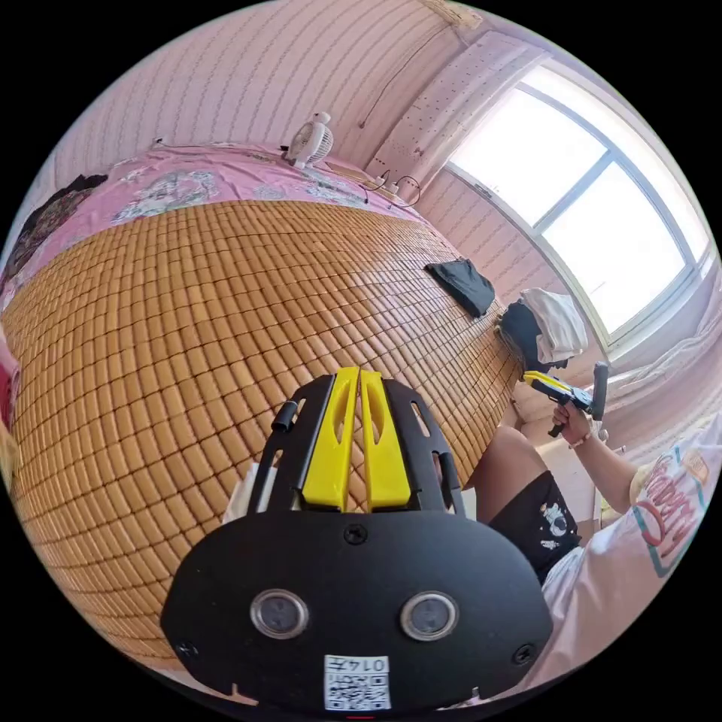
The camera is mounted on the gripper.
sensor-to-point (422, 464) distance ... 0.070 m
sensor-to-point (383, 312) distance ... 0.396 m
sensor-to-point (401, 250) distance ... 0.591 m
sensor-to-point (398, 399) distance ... 0.098 m
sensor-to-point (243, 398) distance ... 0.214 m
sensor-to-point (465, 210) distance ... 1.154 m
